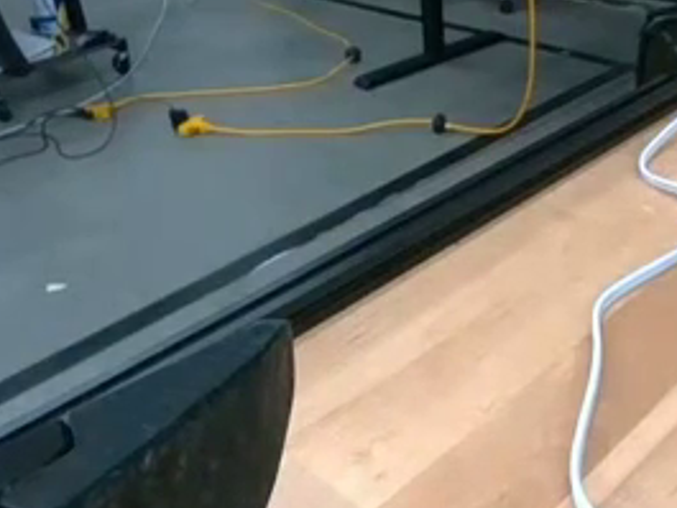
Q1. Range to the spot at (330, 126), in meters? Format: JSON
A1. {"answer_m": 2.612}

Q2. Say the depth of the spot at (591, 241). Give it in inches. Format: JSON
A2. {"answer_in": 16.8}

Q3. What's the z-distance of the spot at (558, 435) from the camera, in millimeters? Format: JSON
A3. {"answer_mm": 315}

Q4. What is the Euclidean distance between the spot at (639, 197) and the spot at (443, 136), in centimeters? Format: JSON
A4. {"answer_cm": 204.9}

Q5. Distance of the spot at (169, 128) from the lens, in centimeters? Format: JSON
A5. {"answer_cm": 269.0}

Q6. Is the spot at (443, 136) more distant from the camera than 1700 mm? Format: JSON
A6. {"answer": true}

